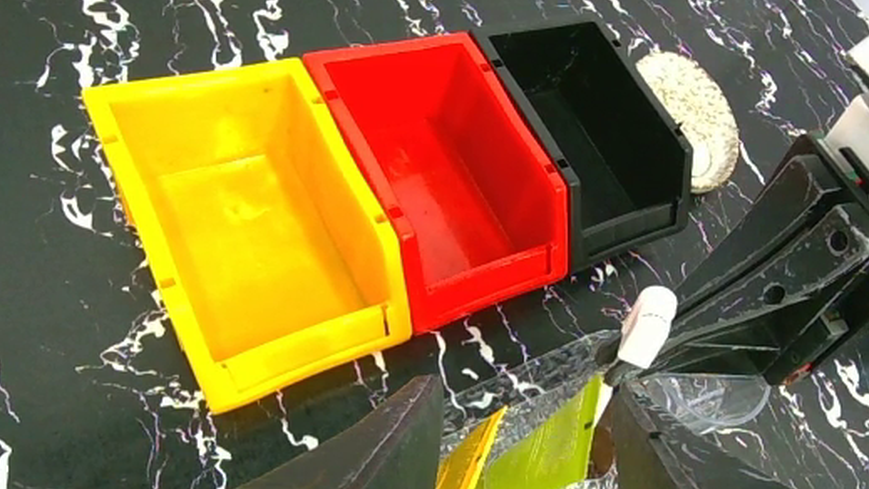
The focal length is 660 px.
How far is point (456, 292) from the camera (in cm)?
41.0
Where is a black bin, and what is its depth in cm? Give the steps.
Position in the image: (622, 154)
Edges: (552, 22), (645, 241)
Apparent size = √((645 − 552)² + (241 − 22)²) = 238 px
True size ≈ 18.2 cm
Depth = focal length × true size / apparent size = 660 × 18.2 / 238 = 50.5 cm
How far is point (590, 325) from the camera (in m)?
0.48
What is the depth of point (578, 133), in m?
0.56
